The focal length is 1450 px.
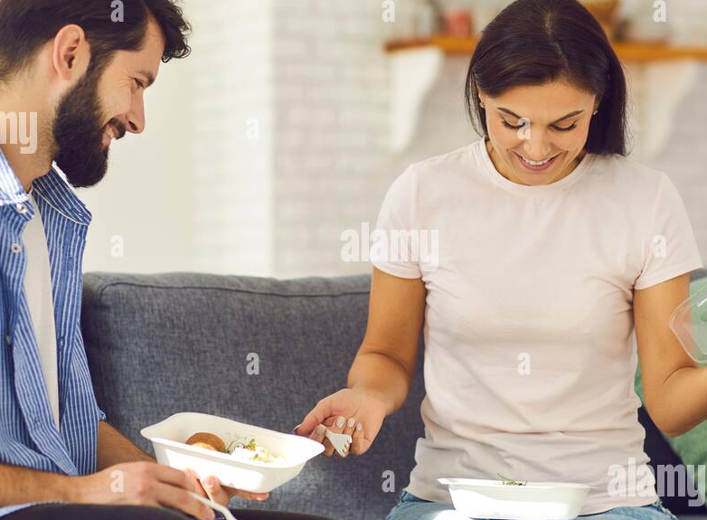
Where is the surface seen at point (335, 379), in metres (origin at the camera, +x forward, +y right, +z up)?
(2.57, -0.03, -0.21)

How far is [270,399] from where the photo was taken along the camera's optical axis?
2520 mm

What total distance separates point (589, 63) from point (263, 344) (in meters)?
0.80

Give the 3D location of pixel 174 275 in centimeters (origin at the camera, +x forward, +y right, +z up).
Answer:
(260, -32, -3)

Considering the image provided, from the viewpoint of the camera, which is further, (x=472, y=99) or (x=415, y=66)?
(x=415, y=66)

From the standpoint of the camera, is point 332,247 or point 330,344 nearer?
point 330,344

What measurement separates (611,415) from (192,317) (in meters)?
0.77

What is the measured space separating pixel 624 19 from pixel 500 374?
336cm

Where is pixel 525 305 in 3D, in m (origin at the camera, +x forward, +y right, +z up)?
(2.16, 0.26, -0.07)

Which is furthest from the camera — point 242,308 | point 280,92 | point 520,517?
point 280,92

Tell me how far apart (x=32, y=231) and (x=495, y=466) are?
744mm

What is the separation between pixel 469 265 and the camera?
7.23 feet

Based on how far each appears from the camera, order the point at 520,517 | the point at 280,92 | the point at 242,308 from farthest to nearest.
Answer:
the point at 280,92
the point at 242,308
the point at 520,517

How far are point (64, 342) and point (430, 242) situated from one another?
594 mm

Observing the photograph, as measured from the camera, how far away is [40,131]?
184 centimetres

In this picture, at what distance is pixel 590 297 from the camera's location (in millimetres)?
2155

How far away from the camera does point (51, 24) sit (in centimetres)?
182

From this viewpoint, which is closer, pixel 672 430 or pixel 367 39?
pixel 672 430

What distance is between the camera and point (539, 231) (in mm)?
2192

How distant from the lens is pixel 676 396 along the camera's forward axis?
6.99 ft

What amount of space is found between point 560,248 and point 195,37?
9.91 feet

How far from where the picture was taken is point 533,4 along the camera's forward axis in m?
2.13

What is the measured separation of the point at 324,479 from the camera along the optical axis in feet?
8.31
